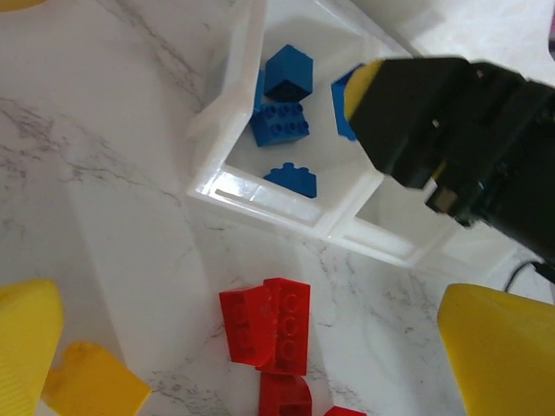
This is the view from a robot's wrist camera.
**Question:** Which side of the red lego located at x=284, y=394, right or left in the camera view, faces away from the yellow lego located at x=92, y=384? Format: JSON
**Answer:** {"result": "right"}

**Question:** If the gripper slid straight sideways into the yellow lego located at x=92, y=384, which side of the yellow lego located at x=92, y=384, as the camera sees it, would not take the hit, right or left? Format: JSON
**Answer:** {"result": "left"}

